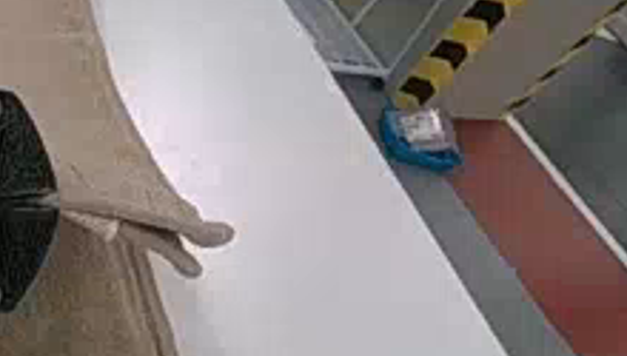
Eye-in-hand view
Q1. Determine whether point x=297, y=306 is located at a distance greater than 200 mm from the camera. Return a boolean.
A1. true

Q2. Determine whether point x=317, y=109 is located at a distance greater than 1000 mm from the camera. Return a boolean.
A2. false

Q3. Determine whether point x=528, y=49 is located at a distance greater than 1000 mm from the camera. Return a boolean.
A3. true

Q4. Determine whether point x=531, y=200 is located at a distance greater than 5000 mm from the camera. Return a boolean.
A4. false

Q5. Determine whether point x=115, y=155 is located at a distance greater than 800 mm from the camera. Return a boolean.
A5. false

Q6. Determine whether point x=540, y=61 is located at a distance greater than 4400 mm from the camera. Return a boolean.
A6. false

